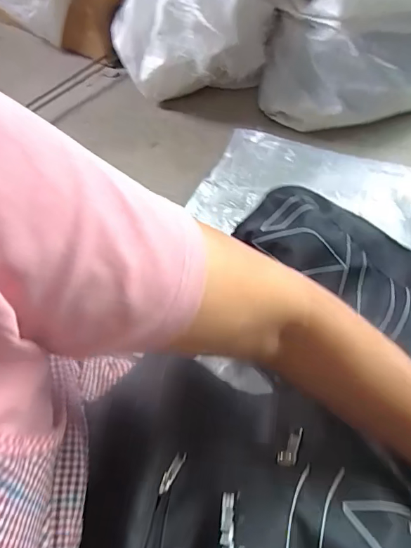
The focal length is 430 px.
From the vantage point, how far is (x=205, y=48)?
3.084ft

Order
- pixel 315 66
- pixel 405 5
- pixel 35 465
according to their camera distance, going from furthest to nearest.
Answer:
pixel 315 66 → pixel 405 5 → pixel 35 465

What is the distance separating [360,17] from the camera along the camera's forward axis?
869mm

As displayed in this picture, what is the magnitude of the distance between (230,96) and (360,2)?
1.359ft

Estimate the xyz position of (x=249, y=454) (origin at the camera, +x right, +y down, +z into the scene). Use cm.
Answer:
(3.5, 13.7, 32.9)

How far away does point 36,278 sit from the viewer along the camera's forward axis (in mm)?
169

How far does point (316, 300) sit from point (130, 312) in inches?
5.55

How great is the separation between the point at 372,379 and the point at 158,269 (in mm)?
180

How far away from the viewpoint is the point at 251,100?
1140 mm

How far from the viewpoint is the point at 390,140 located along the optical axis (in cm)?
105.6

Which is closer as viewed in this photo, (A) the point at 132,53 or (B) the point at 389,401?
(B) the point at 389,401

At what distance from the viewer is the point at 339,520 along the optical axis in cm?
29.0

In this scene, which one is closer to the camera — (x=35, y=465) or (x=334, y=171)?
(x=35, y=465)

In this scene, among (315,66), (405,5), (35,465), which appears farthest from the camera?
(315,66)

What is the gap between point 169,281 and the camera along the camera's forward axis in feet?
0.679

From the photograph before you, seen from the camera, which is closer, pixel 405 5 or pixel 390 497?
pixel 390 497

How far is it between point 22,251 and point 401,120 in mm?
1146

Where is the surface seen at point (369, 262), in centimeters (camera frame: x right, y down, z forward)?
(25.1, -1.9, 63.7)

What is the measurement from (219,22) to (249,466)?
0.878 m

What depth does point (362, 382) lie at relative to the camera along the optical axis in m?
0.293

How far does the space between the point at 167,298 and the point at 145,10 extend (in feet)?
3.141

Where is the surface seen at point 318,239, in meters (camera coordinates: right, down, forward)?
(0.163, -0.050, 0.598)

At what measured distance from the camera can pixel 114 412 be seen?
0.358m
